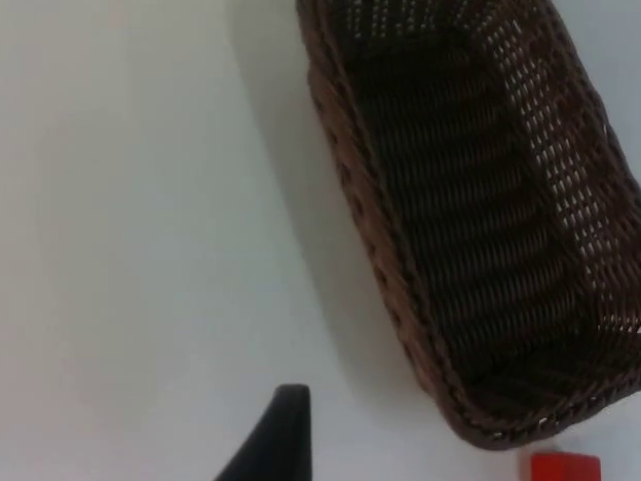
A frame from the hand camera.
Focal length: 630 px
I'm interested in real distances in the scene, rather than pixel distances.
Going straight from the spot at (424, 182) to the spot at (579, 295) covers 0.132 m.
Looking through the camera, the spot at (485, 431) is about 0.313 m away.
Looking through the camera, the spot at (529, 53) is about 0.445 m away.
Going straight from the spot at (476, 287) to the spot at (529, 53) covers 0.169 m.
